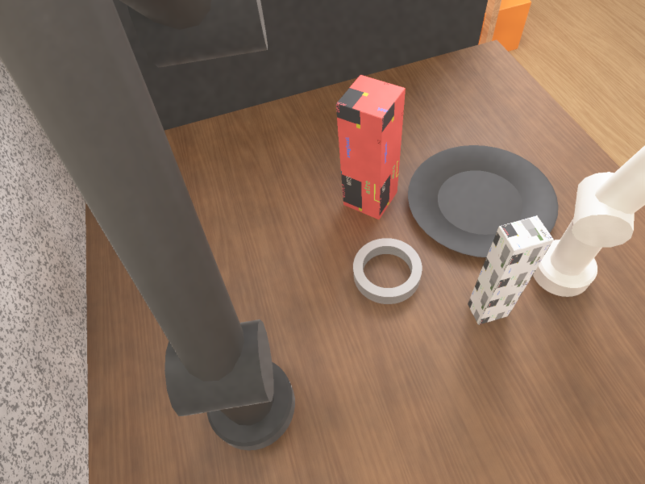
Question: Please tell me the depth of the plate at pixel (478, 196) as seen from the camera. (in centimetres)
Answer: ~78.5 cm

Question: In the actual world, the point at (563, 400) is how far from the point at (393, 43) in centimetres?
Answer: ~82.8 cm

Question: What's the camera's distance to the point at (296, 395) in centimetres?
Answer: ~62.5 cm

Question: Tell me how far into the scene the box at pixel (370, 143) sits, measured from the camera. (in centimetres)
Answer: ~64.5 cm

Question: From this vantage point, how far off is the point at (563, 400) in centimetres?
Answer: ~59.2 cm

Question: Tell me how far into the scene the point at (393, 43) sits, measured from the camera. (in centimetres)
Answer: ~105.7 cm

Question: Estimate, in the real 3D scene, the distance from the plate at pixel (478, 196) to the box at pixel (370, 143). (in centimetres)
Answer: ~25.3 cm

